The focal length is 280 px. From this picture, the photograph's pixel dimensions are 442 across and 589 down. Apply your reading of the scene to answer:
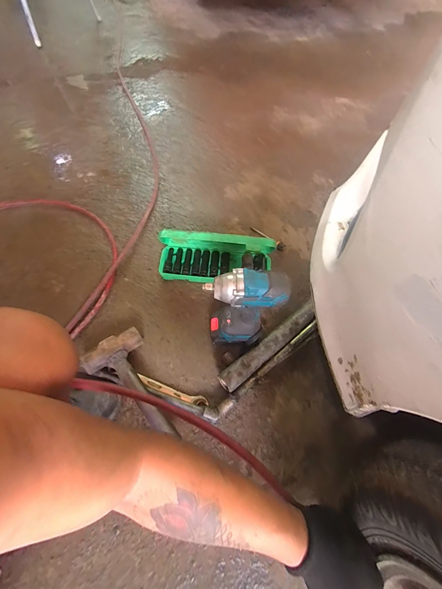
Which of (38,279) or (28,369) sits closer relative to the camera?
(28,369)

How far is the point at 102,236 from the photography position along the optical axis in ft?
2.585

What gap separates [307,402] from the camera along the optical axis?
606 millimetres

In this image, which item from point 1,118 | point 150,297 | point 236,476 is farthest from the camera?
point 1,118

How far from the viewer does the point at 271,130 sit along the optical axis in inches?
41.85

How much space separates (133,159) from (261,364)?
0.810m

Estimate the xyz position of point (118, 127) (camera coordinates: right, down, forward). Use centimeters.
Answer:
(-38.2, -62.5, 103.5)

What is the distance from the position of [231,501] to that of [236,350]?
1.175 ft

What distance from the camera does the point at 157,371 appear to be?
0.609 m

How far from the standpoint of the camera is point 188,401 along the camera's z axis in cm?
57.2

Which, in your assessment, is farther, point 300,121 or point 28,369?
point 300,121

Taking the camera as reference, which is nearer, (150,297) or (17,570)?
(17,570)

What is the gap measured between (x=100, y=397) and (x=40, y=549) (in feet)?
0.814

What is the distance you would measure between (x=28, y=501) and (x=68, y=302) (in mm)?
609

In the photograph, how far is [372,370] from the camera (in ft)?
0.902

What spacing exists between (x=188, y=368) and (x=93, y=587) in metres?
0.378

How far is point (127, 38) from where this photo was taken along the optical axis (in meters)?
1.363

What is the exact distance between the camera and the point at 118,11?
1497mm

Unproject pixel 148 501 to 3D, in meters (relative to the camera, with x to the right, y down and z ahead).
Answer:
(-0.068, 0.195, 0.260)

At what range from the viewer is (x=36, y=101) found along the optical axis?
1069mm

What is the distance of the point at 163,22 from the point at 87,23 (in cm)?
38.5

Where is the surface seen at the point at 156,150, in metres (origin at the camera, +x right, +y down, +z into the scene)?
(-0.226, -0.504, 0.967)

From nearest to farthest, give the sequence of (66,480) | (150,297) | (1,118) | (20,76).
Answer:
(66,480) → (150,297) → (1,118) → (20,76)
